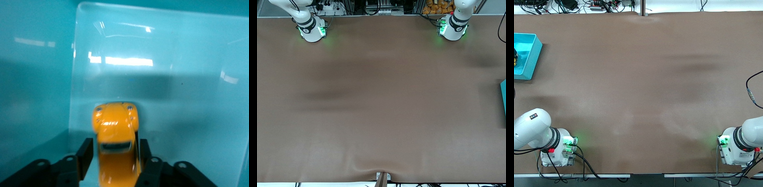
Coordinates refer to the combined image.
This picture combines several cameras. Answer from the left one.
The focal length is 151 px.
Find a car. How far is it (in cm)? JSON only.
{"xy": [115, 128], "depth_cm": 14.2}
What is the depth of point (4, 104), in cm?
10.5
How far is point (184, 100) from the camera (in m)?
0.18
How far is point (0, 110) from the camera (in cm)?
10.3
